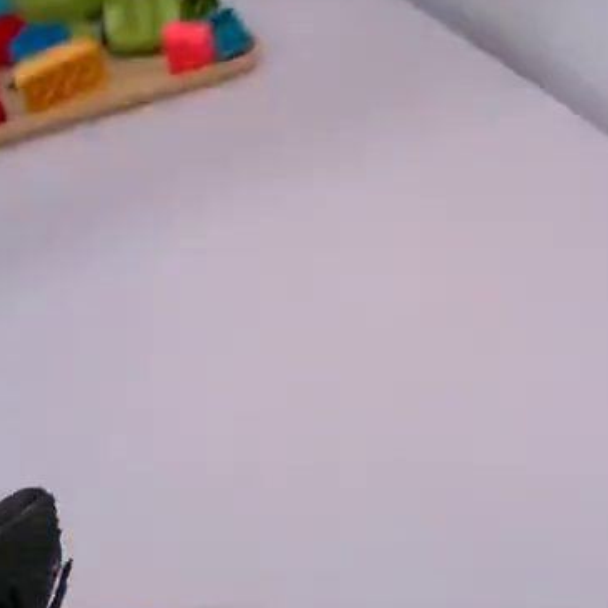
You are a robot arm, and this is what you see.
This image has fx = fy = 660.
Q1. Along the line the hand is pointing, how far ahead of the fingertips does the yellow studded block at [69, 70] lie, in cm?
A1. 39.4 cm

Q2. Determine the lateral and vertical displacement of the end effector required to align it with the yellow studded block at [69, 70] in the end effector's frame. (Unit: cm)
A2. Left by 20.8 cm and up by 0.9 cm

